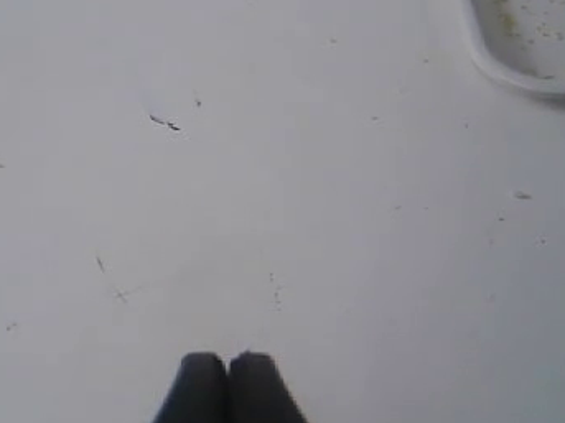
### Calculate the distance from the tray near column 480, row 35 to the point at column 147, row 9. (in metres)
0.144

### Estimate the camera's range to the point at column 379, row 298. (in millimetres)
260

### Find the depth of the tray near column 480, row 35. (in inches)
13.0

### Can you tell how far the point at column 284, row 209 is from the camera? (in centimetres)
28.4

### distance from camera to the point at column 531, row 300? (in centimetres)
25.9

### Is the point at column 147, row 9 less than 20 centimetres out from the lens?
no

